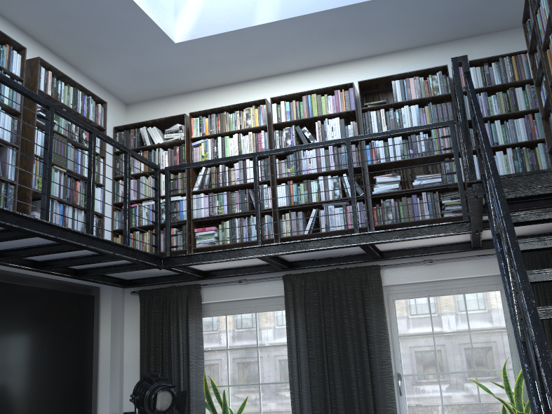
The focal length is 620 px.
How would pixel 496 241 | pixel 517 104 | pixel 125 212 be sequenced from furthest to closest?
1. pixel 517 104
2. pixel 125 212
3. pixel 496 241

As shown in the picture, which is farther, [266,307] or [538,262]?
[266,307]

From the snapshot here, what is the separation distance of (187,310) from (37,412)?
1.61 meters

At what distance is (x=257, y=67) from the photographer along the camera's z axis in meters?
6.41

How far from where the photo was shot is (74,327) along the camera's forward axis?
5.89 meters

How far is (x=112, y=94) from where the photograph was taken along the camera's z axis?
6829mm

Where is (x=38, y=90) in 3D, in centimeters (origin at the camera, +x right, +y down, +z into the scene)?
(-197, -96, 514)

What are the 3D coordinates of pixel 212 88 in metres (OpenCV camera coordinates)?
(-0.71, -1.31, 6.82)

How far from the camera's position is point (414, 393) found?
18.5ft

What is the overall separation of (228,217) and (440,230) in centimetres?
225

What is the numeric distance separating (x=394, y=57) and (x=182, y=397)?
382 centimetres

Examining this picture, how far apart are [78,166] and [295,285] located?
227 centimetres

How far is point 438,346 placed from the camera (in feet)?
18.6

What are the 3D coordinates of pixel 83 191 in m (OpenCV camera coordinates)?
(-1.74, -0.14, 5.64)

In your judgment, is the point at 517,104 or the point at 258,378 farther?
the point at 258,378

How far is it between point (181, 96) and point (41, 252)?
289cm

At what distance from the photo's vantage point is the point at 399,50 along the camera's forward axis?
622 centimetres

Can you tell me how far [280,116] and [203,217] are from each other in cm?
127

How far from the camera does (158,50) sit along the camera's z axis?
19.5 feet

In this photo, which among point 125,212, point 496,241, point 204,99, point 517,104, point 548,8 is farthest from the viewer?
point 204,99

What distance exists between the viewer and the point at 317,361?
5734mm

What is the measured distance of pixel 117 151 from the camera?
6.66m

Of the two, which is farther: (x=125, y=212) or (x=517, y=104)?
(x=517, y=104)
